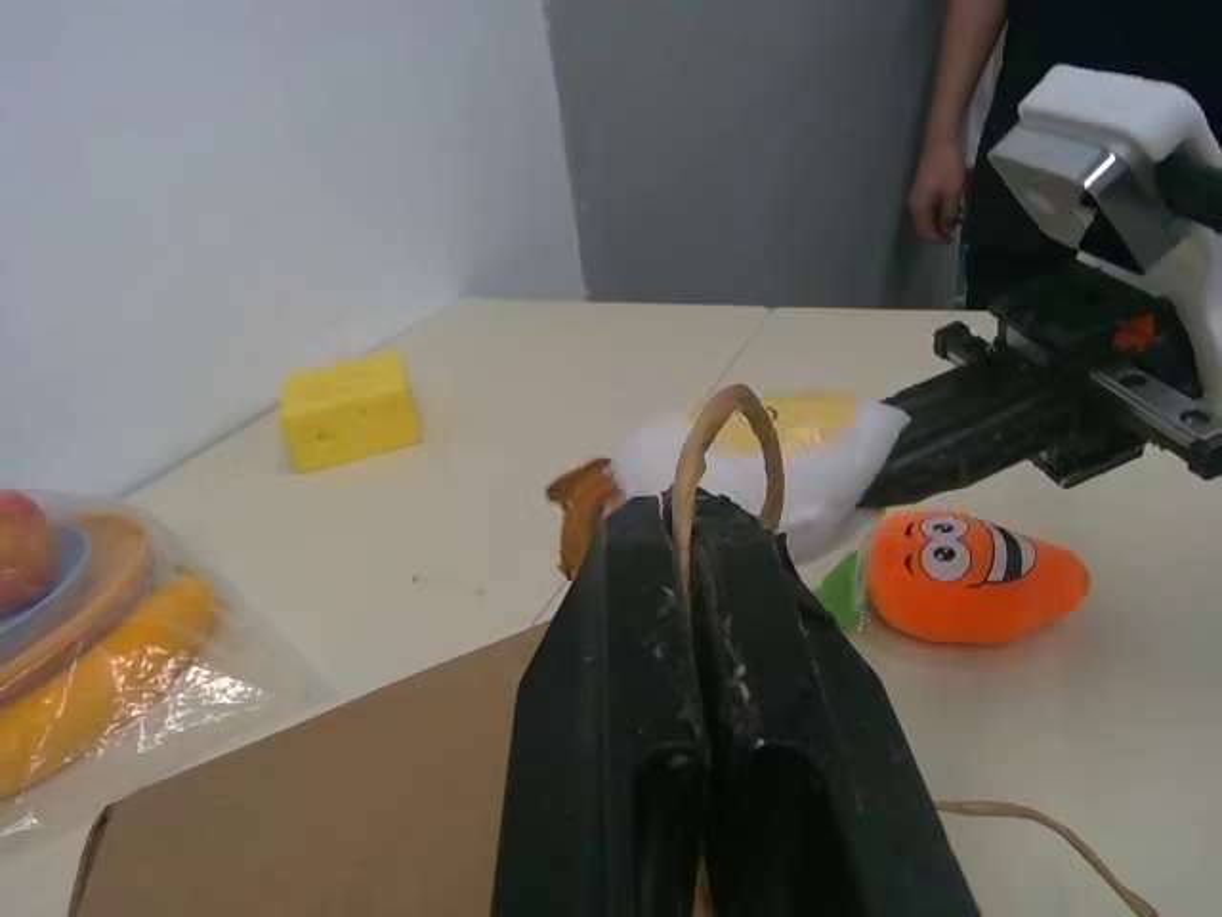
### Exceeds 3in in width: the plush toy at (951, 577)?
No.

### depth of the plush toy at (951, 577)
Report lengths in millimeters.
332mm from the camera.

